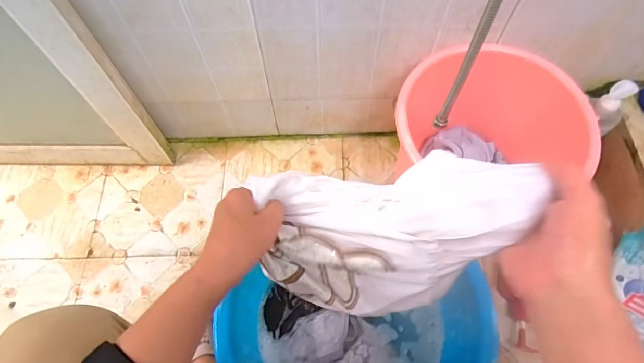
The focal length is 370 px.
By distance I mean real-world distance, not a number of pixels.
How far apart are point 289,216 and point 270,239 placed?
0.122ft

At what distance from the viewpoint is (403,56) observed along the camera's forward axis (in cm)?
72.8

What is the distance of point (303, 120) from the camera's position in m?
0.905

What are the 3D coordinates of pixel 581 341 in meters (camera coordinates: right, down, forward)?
(0.176, 0.109, 0.248)

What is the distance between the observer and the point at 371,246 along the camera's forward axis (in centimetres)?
37.6

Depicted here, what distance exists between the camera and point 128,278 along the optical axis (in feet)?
2.634

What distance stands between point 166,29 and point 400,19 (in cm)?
41.5

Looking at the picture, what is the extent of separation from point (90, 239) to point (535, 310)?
0.904 meters

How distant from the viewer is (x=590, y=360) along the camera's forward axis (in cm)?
24.3

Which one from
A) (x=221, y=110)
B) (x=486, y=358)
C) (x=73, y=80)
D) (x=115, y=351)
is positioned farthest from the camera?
(x=221, y=110)

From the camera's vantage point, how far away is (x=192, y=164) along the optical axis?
0.925 m

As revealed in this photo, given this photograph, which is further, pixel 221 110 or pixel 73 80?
pixel 221 110

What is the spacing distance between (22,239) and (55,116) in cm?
37.3

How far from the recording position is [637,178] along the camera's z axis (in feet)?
2.432

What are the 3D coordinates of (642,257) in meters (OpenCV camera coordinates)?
(0.621, 0.148, 0.709)

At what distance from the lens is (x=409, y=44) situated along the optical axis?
27.52 inches

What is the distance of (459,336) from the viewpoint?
642 millimetres

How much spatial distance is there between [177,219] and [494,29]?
773 millimetres

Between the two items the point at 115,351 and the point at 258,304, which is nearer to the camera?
the point at 115,351

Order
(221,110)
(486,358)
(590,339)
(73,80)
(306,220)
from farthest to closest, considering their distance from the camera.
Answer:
(221,110), (73,80), (486,358), (306,220), (590,339)

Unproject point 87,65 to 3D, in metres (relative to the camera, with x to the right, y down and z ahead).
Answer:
(-0.387, -0.191, 0.603)

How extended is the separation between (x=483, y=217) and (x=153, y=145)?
727 mm

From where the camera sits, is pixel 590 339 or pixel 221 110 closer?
pixel 590 339
